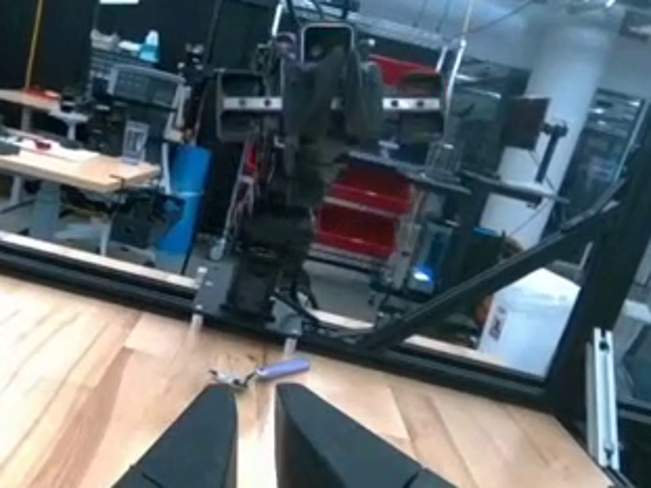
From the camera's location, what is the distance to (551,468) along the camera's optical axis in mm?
660

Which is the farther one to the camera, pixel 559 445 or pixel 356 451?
pixel 559 445

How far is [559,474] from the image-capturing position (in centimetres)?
64.9

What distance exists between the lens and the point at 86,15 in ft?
14.79

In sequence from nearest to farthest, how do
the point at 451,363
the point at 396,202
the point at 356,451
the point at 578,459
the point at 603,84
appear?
the point at 356,451, the point at 578,459, the point at 451,363, the point at 396,202, the point at 603,84

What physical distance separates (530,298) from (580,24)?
274.3 centimetres

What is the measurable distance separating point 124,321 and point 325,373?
8.75 inches

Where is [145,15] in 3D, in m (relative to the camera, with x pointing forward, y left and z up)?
(4.584, 1.227, 1.546)

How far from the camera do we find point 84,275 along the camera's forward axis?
30.32 inches

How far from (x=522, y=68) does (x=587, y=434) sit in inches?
181.09

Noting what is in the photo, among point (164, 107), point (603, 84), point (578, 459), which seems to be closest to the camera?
point (578, 459)

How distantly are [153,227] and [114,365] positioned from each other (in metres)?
2.45

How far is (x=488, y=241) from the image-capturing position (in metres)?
3.71

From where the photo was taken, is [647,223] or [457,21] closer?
[647,223]

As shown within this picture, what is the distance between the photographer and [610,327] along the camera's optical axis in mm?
797

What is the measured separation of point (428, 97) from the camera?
0.58 m

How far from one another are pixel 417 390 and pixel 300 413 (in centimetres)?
68.6

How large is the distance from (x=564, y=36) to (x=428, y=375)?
4606 millimetres

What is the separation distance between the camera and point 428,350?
0.85 metres

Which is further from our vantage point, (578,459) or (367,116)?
(578,459)

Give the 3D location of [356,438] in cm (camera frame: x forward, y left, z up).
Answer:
(8.4, -0.4, -2.4)

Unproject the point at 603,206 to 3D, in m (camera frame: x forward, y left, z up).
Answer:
(0.787, -0.287, 0.037)

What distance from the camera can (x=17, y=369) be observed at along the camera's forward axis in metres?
0.52
